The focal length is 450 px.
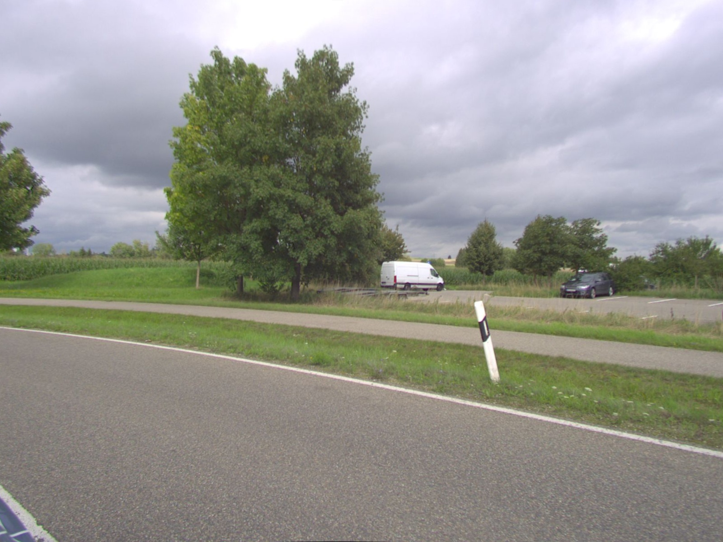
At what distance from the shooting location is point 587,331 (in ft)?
34.6

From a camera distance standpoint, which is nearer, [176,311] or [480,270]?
[176,311]

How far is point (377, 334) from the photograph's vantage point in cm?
1049

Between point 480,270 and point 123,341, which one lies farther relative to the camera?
point 480,270

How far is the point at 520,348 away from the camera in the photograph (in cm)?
895

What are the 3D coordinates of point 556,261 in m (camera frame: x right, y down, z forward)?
(12.60, -0.61, 29.81)

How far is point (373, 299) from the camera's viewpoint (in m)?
19.2

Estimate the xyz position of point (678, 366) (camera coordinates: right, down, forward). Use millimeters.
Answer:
(4958, 1451, 7328)

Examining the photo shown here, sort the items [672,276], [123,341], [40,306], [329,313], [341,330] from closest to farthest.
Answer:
[123,341] → [341,330] → [329,313] → [40,306] → [672,276]

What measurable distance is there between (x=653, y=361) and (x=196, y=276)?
31.8 metres

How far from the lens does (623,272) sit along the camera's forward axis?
29731 millimetres

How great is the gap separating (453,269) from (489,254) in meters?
12.9

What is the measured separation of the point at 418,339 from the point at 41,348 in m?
7.46

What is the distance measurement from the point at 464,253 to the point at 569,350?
1594 inches

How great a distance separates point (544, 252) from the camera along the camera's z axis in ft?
102

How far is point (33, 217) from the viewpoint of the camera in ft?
98.6

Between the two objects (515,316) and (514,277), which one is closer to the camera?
(515,316)

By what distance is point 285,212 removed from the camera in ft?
54.9

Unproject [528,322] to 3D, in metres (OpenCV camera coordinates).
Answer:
(4.66, 1.39, 12.85)

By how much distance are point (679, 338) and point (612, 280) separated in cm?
2250

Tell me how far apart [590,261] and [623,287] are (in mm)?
2583

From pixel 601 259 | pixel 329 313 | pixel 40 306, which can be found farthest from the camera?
pixel 601 259

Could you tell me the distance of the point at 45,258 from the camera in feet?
146
